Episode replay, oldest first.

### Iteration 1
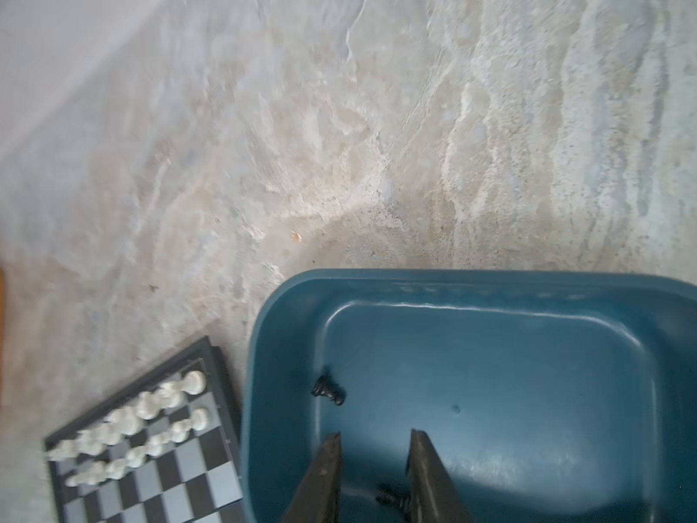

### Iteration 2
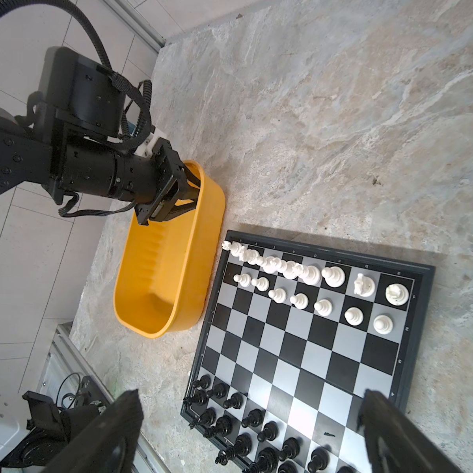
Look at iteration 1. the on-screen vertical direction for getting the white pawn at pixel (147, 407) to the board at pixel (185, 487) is down
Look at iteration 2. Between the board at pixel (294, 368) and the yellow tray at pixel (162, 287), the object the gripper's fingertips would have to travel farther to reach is the yellow tray.
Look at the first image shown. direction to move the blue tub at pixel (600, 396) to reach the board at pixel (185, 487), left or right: left
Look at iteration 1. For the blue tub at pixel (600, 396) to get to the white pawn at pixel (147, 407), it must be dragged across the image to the left.
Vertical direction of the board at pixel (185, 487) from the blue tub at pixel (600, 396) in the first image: down
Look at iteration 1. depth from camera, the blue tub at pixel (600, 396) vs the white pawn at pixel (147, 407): closer
